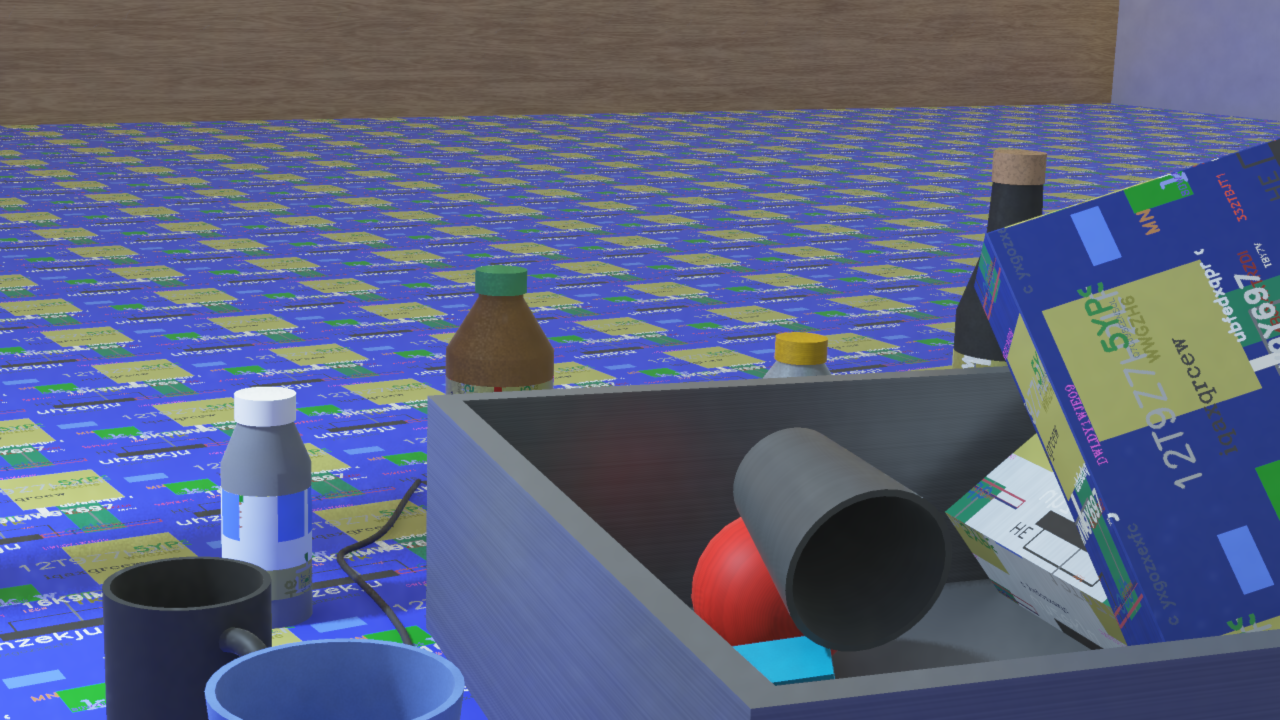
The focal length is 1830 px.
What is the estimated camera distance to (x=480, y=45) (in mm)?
3943

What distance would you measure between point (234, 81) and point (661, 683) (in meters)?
3.239

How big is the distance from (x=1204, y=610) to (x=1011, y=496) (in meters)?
0.237

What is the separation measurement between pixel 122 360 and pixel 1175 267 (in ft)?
3.215

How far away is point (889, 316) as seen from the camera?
1796 millimetres

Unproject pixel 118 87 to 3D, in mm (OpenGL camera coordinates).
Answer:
(-1007, 526, -3539)

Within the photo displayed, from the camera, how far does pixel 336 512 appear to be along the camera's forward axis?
43.58 inches

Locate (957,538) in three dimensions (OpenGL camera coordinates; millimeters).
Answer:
(173, -97, -1000)

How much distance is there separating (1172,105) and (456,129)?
2.149 metres

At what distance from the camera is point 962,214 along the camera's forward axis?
2582 mm

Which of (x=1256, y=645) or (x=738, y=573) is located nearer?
(x=1256, y=645)

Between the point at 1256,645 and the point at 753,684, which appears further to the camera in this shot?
the point at 1256,645

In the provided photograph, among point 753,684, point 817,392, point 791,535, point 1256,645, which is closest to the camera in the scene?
point 753,684

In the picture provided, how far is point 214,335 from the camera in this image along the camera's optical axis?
63.31 inches

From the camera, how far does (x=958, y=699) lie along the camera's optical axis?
55.2 centimetres

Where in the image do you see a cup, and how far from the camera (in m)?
[853,551], 0.770 m

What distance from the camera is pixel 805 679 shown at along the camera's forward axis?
0.707 m

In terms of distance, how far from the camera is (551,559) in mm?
709
